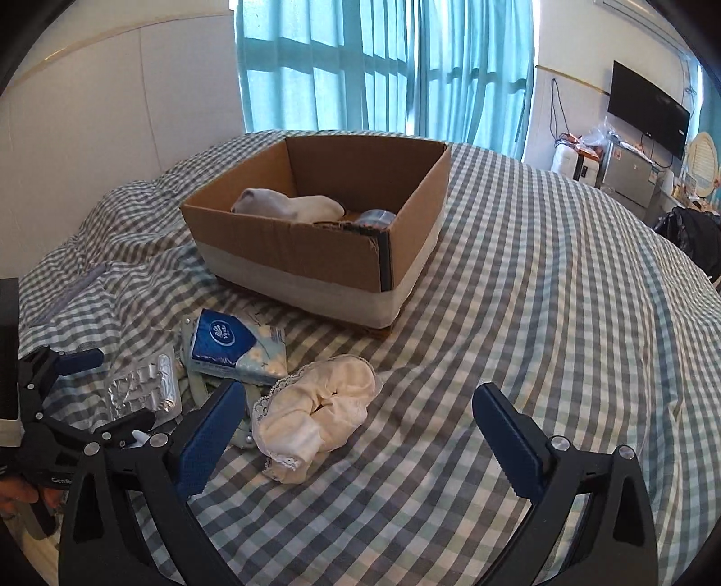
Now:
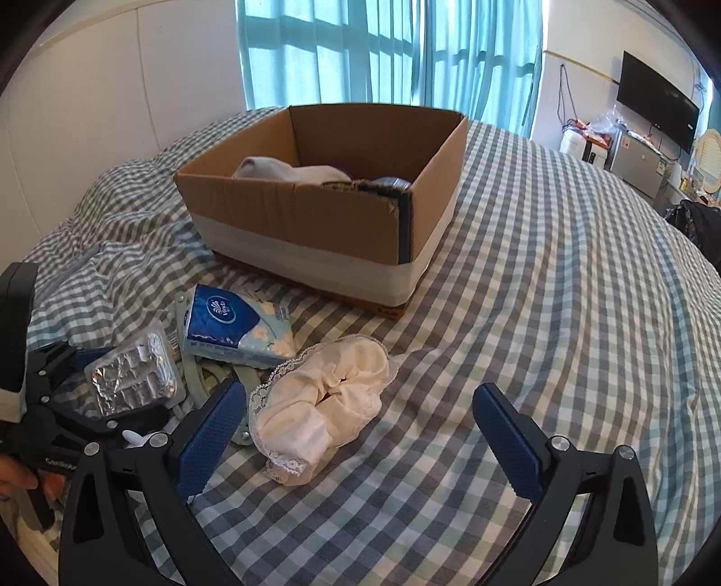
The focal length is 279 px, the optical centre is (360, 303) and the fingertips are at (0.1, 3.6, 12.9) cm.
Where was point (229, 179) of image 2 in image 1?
[231, 214]
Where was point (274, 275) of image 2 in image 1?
[273, 299]
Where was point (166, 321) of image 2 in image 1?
[173, 341]
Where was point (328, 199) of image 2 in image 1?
[319, 236]
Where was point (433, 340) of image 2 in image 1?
[416, 358]
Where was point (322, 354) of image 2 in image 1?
[317, 371]
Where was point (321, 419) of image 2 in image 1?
[314, 425]
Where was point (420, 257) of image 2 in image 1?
[402, 285]
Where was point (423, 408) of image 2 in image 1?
[405, 418]
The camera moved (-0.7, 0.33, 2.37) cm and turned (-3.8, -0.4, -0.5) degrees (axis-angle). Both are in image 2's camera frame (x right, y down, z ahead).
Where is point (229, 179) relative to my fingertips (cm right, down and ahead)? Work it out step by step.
Same point in image 1: (231, 214)
Lens distortion: too large to triangulate
Estimated depth ≈ 15.8 cm
Right of the camera ≈ -8.7 cm
Down from the camera ≈ -8.3 cm
From the fingertips = (right, down, depth) - fingertips = (-8.7, -8.3, 15.8) - (0.1, 3.6, 12.9) = (-8.8, -11.9, 2.9) cm
Between the fingers? no
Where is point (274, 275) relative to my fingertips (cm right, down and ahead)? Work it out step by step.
Same point in image 1: (273, 299)
Lens distortion: small
Without the rotation = (273, 299) rotated by (3.8, 0.4, 0.5) degrees = (275, 280)
Parallax in y = 280 - 275 = 5 px, too small to triangulate
Estimated depth ≈ 23.5 cm
Right of the camera ≈ -7.5 cm
Down from the camera ≈ -2.5 cm
From the fingertips = (right, down, depth) - fingertips = (-7.5, -2.5, 23.5) - (0.1, 3.6, 12.9) = (-7.6, -6.1, 10.6) cm
Between the fingers? no
